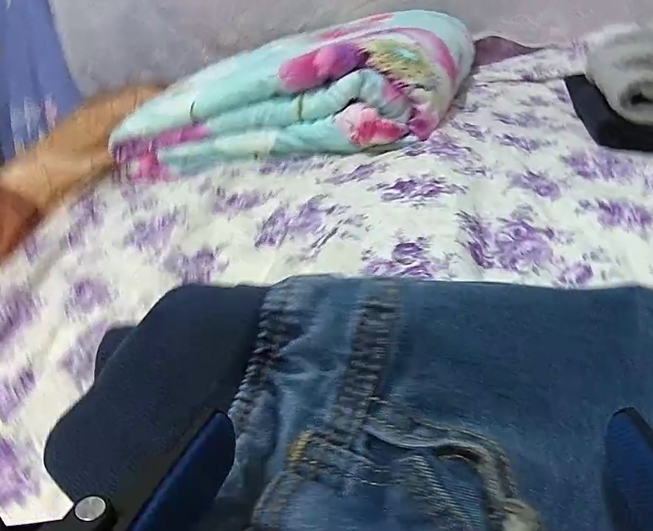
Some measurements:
Q1. Guess how far point (222,384) is from the lens.
A1. ~12.7 centimeters

Q2. Guess how far the folded floral blanket at (307,100) is from the lens.
A2. ~44.7 centimeters

Q3. Guess how far the bed at (351,203) is from the lens.
A3. ~32.3 centimeters

Q4. Guess how far point (510,404) is from the lens.
A4. ~11.9 centimeters

Q5. Guess how far point (574,217) is from the lens.
A5. ~26.6 centimeters

Q6. Guess how far point (603,31) is from the lens.
A6. ~58.5 centimeters

Q7. So which is further, point (255,273) or point (269,157)?
A7. point (269,157)

